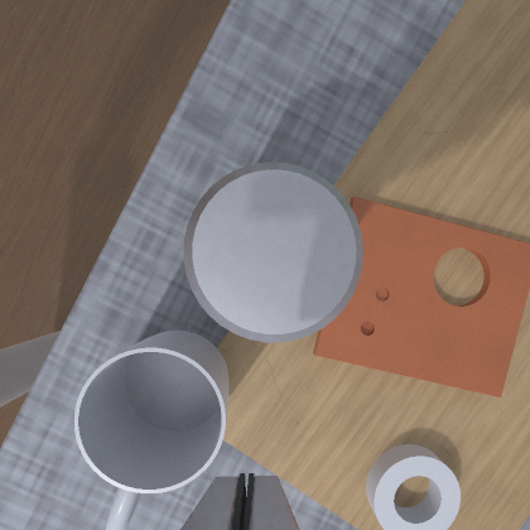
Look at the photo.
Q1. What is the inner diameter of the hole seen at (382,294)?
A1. 0.9cm

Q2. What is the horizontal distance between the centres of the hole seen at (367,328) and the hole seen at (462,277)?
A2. 7.2cm

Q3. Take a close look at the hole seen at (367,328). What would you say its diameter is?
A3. 1.0cm

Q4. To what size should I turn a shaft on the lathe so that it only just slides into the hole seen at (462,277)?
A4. 4.0cm

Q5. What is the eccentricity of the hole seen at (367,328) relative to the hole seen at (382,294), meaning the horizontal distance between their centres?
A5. 2.4cm

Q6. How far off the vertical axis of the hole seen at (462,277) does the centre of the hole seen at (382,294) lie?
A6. 5.5cm

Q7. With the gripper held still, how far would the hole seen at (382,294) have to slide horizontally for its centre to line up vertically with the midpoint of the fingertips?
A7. 9.8cm

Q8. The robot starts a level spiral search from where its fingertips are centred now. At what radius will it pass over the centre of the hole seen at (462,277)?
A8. 15.2cm

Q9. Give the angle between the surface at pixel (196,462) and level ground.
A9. 89 degrees

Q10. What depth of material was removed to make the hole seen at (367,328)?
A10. 0.5cm

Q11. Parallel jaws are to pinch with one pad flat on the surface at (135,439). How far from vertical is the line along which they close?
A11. 88 degrees

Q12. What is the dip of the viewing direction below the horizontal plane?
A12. 88 degrees

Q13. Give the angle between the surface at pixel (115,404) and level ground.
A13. 88 degrees

